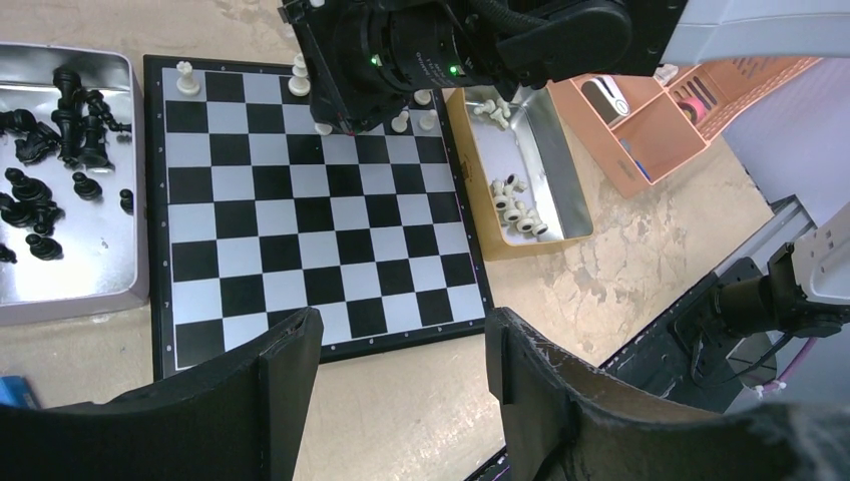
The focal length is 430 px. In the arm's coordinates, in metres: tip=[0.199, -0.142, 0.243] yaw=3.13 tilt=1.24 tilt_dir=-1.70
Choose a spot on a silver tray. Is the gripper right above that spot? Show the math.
Silver tray: at (89, 283)
Going straight down, the gripper lands at: (325, 374)
Offset right in the picture ≈ -0.175 m
Offset up in the picture ≈ 0.057 m
Picture right, in the arm's axes = (cos(yaw), sin(yaw)) = (cos(3.13), sin(3.13)) = (-1.000, 0.012)
Picture up, in the arm's axes = (-sin(yaw), cos(yaw)) = (-0.012, -1.000)
Move = offset right · picture right + offset up · picture up = -0.175 · (-1.000, 0.012) + 0.057 · (-0.012, -1.000) = (0.174, -0.059) m
New position = tip + move = (0.199, -0.142) + (0.174, -0.059) = (0.373, -0.201) m
Length of the move = √(0.174² + (-0.059)²) = 0.184 m
Lined up (within 0.02 m)? 0.184 ≥ 0.02, so no
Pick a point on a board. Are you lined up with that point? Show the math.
Board: at (302, 219)
Going straight down, the gripper lands at: (325, 374)
Offset right in the picture ≈ -0.032 m
Offset up in the picture ≈ 0.126 m
Picture right, in the arm's axes = (cos(yaw), sin(yaw)) = (cos(3.13), sin(3.13)) = (-1.000, 0.012)
Picture up, in the arm's axes = (-sin(yaw), cos(yaw)) = (-0.012, -1.000)
Move = offset right · picture right + offset up · picture up = -0.032 · (-1.000, 0.012) + 0.126 · (-0.012, -1.000) = (0.030, -0.126) m
New position = tip + move = (0.199, -0.142) + (0.030, -0.126) = (0.229, -0.268) m
Length of the move = √(0.030² + (-0.126)²) = 0.130 m
Lined up (within 0.02 m)? 0.130 ≥ 0.02, so no
